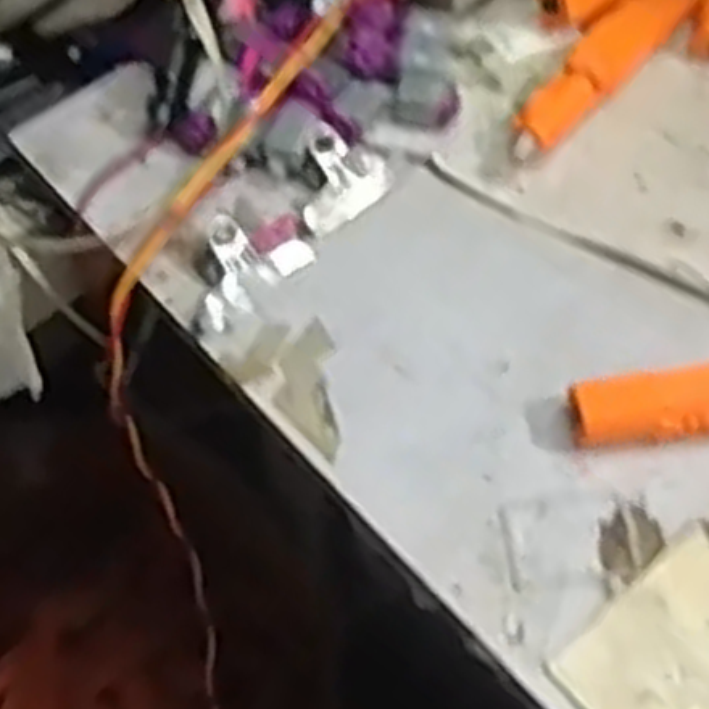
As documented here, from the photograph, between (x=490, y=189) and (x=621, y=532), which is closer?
(x=621, y=532)

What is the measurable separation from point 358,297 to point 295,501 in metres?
0.342

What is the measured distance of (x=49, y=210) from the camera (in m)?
0.549

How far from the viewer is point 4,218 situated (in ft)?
1.787

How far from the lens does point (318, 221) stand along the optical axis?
20.28 inches

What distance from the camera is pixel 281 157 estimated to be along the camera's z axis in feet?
1.707

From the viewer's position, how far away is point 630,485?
1.501ft

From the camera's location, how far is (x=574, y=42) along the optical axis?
54.4 cm

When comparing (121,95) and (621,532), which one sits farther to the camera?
(121,95)

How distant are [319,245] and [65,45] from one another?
0.545 ft

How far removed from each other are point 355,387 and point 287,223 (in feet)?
0.257

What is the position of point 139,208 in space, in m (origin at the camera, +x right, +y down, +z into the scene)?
(-0.090, -0.061, 0.530)

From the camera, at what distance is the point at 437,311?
19.35 inches

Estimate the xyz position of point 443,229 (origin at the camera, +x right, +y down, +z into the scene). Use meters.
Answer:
(0.036, -0.051, 0.513)

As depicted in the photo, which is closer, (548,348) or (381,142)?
(548,348)

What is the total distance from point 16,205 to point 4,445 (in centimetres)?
38.9

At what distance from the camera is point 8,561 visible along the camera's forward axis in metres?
0.922

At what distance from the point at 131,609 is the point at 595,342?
537 millimetres

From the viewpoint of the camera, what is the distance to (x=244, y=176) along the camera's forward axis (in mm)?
522

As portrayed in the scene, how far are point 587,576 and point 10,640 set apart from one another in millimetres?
599

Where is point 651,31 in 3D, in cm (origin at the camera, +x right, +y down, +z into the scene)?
(13.0, -14.2, 54.9)
